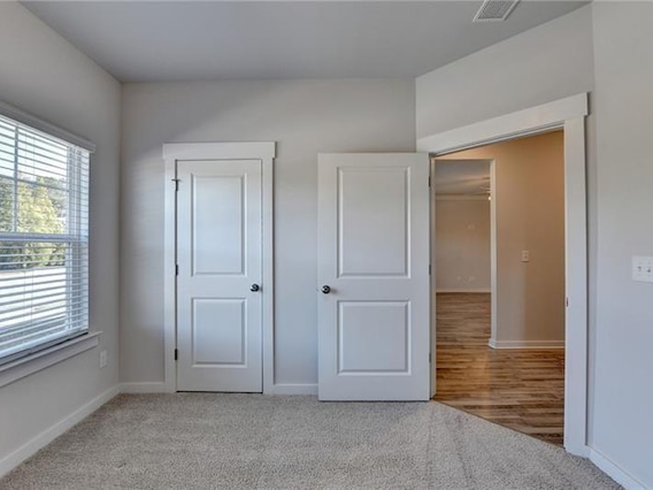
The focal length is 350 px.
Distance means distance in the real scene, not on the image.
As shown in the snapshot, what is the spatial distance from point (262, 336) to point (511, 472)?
1.85 meters

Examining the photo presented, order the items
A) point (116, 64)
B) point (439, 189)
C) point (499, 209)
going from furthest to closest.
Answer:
point (439, 189) > point (499, 209) > point (116, 64)

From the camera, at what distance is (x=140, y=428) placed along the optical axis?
2.30 metres

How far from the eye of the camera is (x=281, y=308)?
9.48 ft

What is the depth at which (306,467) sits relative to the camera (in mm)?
1921

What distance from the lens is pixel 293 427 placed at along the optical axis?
2.34 metres

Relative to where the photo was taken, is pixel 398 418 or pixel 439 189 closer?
pixel 398 418

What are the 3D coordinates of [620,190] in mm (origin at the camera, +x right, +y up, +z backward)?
(1547, 289, -1901)

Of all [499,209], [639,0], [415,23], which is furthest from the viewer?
[499,209]

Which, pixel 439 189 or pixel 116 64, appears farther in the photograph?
pixel 439 189

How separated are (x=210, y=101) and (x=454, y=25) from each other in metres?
1.90

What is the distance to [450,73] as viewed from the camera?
269 centimetres

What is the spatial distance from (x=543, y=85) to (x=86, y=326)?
3.48 m

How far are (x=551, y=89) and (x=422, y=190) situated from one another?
993 millimetres

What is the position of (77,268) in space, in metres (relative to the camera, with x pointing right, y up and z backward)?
(-1.75, -0.16, -2.41)

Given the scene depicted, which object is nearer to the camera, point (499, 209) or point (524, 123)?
point (524, 123)

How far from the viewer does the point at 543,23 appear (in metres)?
2.22

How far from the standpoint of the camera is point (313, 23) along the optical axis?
2143 millimetres

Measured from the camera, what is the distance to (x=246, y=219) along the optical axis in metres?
2.88

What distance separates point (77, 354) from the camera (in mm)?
2386

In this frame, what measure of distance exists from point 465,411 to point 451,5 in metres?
2.68

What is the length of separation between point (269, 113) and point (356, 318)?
5.96ft

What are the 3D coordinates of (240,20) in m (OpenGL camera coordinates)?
(-0.52, 1.35, -2.10)
